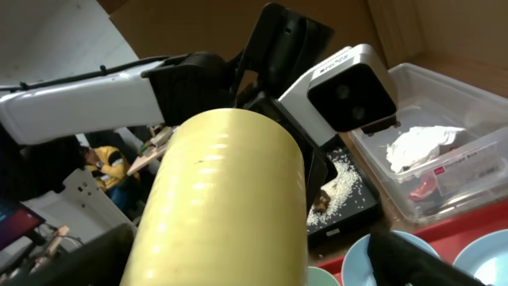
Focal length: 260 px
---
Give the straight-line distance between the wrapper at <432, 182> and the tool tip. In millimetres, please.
378 mm

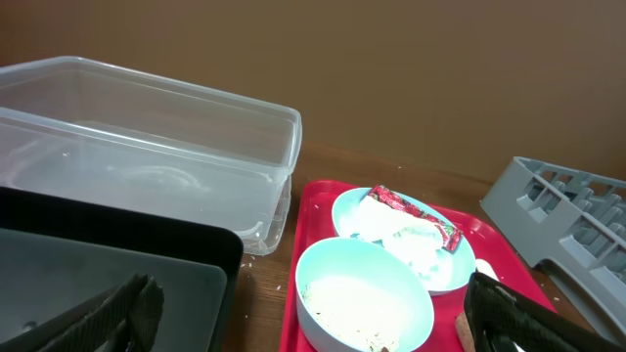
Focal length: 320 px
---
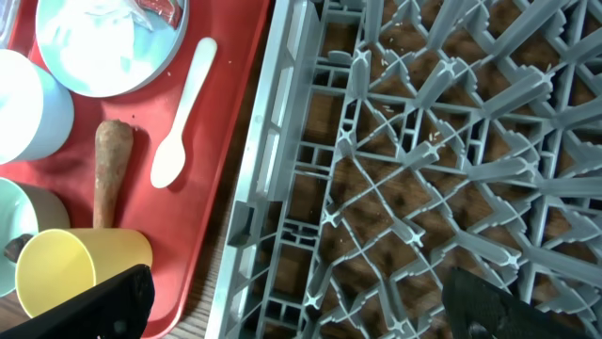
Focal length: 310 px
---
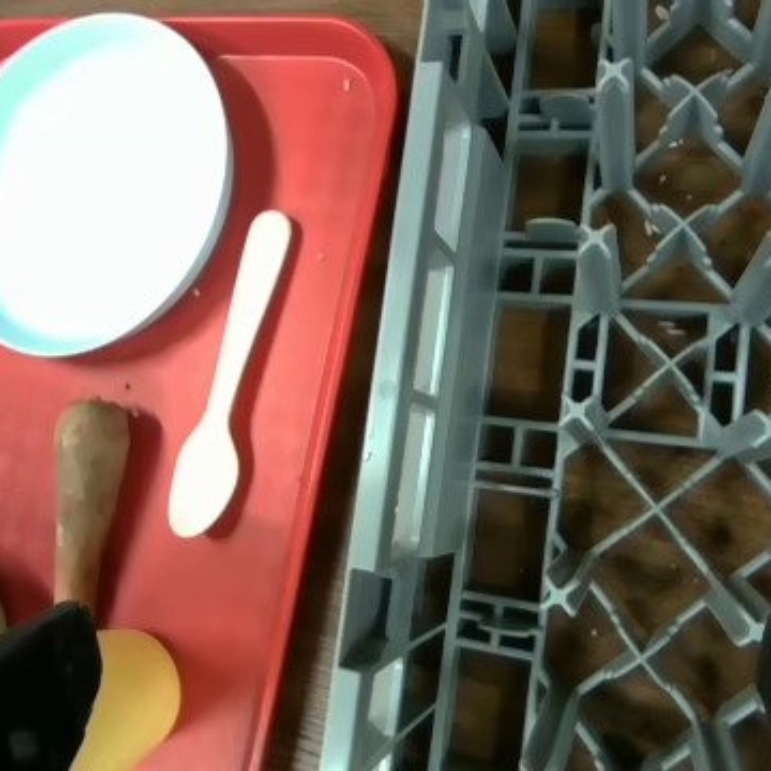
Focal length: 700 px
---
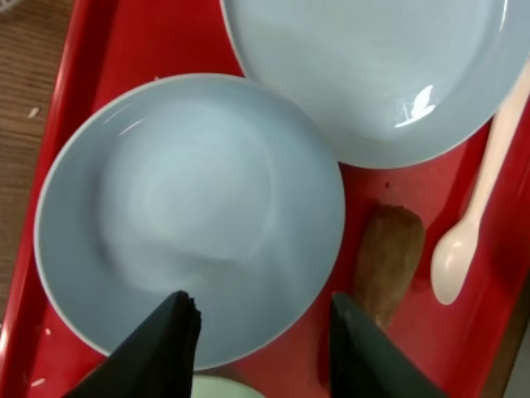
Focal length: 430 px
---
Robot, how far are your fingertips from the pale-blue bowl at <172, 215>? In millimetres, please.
116 mm

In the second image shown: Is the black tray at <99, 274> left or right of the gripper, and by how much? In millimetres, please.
181 mm left

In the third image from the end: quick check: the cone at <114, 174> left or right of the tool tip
left

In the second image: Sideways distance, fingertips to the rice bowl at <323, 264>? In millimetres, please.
10 mm right

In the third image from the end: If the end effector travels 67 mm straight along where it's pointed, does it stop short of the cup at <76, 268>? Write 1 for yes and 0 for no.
1

